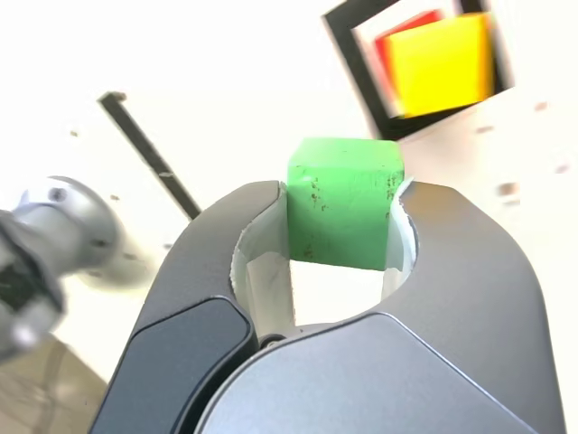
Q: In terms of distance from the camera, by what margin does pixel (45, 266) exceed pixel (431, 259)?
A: 8.7in.
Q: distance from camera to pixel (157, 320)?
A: 2.8in.
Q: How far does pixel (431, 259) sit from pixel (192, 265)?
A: 2.1in.
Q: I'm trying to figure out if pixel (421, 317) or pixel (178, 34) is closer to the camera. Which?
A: Pixel (421, 317).
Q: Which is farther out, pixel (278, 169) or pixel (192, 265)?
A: Pixel (278, 169).
